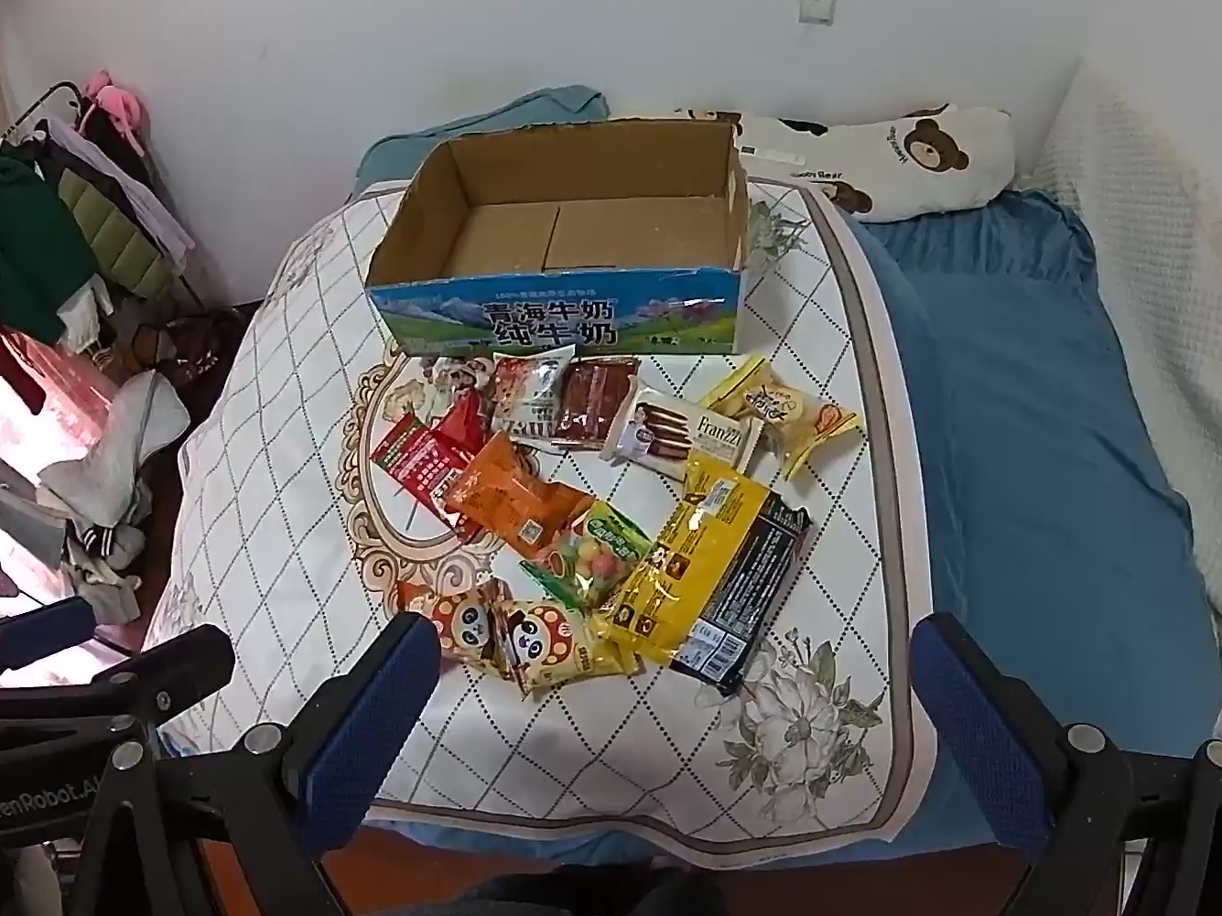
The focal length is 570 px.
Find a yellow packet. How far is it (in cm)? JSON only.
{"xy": [696, 607], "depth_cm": 40.6}
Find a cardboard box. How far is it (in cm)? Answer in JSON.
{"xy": [604, 235], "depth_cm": 62.3}
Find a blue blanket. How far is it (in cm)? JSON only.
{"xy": [1056, 524], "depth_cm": 76.4}
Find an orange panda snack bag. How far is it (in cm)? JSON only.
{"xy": [548, 640], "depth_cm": 40.6}
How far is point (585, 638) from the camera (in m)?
0.411
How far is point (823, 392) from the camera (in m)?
0.517
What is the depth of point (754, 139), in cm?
121.6
